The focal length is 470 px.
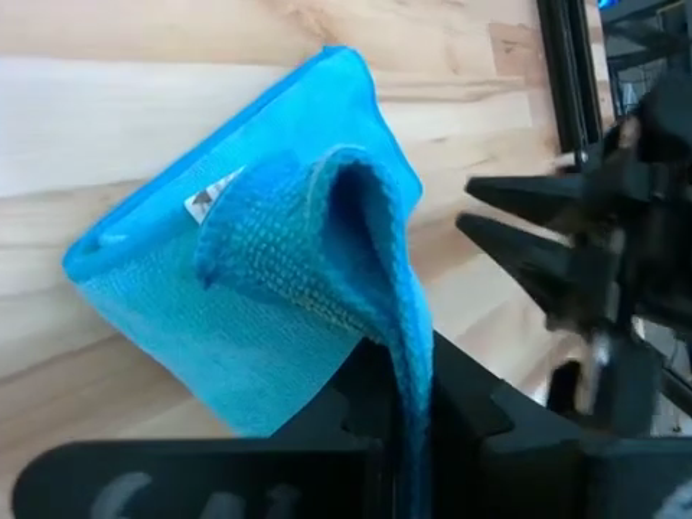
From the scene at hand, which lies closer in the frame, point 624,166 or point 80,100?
point 80,100

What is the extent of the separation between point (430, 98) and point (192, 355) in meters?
0.231

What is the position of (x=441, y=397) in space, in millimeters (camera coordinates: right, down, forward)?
(15, 21, 72)

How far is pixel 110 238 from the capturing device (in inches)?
6.49

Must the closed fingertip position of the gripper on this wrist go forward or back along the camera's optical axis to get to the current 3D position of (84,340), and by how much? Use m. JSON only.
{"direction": "forward", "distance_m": 0.053}

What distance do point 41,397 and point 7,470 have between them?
0.075ft

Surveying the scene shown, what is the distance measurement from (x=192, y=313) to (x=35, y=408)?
0.057 meters

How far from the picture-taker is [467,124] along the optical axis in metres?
0.343

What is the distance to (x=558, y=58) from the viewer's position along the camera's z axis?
448 mm

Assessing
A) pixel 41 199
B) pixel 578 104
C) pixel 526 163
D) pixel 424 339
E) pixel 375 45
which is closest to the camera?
pixel 424 339

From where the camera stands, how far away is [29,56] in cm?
15.6

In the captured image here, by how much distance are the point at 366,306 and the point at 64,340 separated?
12.3 centimetres

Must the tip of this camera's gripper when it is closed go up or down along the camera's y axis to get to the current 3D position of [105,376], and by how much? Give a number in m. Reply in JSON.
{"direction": "down", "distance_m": 0.021}

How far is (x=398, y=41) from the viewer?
0.293 m

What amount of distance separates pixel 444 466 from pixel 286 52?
213mm

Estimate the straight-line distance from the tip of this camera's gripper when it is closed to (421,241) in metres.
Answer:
0.194

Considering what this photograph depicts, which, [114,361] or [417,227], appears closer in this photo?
[114,361]

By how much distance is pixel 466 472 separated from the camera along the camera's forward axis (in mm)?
62

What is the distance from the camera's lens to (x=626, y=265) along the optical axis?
0.218m

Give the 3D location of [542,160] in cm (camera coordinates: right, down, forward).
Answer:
(18.3, -9.2, 42.9)

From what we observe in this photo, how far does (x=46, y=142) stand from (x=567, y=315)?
23.3 centimetres

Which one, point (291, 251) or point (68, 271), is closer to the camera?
point (291, 251)

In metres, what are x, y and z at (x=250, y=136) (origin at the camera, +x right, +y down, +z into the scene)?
(-0.042, -0.054, 0.206)

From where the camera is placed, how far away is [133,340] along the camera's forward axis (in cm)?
16.9

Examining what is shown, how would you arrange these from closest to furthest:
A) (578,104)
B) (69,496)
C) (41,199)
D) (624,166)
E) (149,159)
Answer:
(69,496), (41,199), (149,159), (624,166), (578,104)

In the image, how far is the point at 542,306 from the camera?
0.248 metres

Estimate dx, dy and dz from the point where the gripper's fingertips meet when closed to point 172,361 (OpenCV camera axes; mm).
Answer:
(-75, 17, 61)
